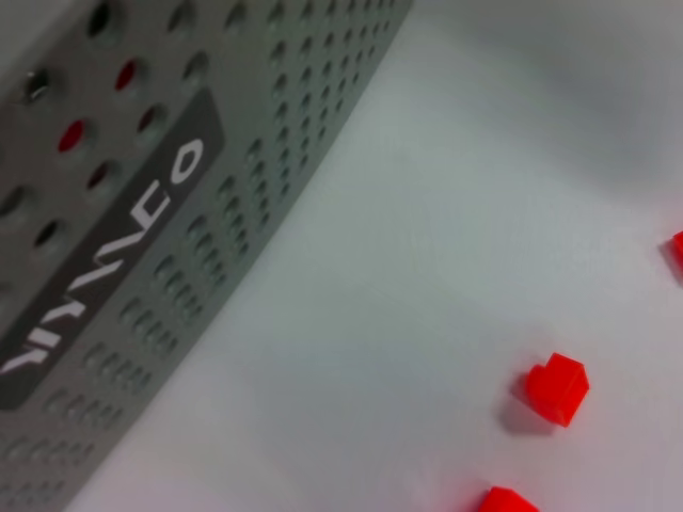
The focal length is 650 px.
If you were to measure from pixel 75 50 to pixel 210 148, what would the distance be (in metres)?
0.045

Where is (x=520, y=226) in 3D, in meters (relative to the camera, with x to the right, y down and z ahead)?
(0.062, -0.011, 0.217)

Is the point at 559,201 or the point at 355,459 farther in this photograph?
the point at 559,201

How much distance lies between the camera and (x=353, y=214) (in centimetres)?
21.4

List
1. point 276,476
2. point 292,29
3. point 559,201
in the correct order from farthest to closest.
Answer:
point 559,201 > point 276,476 > point 292,29

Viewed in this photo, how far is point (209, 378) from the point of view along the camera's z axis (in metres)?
0.196

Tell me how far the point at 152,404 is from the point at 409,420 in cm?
7.6

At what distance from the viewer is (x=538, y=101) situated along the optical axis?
0.759 ft

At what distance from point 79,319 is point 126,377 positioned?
4.2cm

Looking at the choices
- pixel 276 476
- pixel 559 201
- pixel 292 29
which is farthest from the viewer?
pixel 559 201

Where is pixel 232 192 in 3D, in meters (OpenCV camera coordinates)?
(-0.021, -0.014, 0.135)

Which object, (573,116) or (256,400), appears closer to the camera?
(256,400)

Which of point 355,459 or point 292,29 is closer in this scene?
point 292,29

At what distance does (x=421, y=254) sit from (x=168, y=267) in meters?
0.105

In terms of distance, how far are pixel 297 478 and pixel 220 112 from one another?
0.120 meters

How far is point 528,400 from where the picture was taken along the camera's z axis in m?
0.200

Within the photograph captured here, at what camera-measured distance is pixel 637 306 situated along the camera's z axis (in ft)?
0.695

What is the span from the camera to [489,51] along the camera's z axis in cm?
23.6

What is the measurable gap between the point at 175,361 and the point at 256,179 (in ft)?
0.193

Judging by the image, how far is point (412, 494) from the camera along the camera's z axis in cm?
19.0

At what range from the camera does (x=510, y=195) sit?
220mm

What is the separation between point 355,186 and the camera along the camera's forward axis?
217 millimetres

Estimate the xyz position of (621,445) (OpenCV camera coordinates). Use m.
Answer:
(0.087, 0.056, 0.199)
